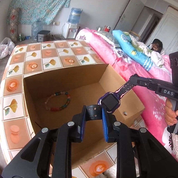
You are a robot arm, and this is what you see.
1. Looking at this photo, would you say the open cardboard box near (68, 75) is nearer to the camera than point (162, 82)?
no
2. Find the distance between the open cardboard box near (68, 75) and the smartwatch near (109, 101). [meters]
0.157 meters
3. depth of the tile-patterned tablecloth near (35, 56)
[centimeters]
37.4 centimeters
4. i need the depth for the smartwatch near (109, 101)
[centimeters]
16.0 centimeters
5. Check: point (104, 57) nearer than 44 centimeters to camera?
no
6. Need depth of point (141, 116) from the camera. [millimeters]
385 millimeters
